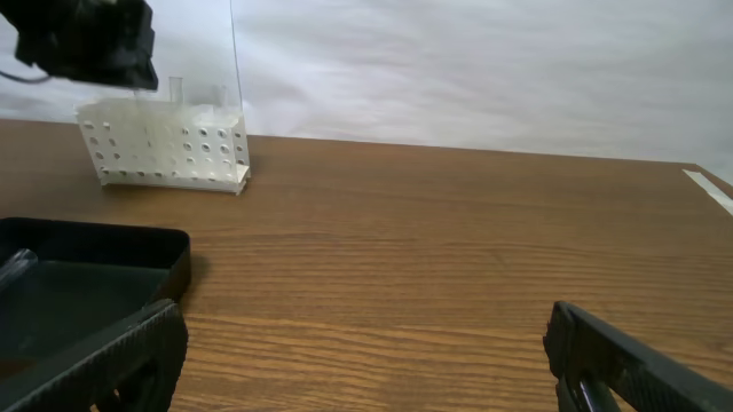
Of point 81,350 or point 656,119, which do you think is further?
point 656,119

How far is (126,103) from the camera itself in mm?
446

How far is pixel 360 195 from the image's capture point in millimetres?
483

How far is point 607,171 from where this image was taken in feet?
1.939

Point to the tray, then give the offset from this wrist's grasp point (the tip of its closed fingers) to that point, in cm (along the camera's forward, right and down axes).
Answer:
(93, 247), offset (23.4, -24.5, 0.5)

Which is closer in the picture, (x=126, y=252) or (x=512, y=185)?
(x=126, y=252)

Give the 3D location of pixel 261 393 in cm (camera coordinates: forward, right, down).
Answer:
(25.3, -7.2, 12.5)

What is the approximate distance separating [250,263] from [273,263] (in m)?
0.022

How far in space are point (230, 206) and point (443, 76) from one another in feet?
1.187

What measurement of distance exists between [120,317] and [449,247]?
308 mm

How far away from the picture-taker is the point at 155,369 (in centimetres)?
8.4

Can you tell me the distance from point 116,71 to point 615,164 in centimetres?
69.6

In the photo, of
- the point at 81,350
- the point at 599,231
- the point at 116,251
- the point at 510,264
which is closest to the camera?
the point at 81,350

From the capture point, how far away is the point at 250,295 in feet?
1.070

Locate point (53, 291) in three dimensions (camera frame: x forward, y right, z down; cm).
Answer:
(31.1, -26.3, 6.8)

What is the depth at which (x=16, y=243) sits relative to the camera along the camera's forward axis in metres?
0.328

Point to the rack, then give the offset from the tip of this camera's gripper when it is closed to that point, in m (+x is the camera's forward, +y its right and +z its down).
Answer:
(166, 144), offset (0.337, -0.234, -0.105)

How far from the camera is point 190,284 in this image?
32.7cm

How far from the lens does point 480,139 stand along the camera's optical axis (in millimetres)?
619
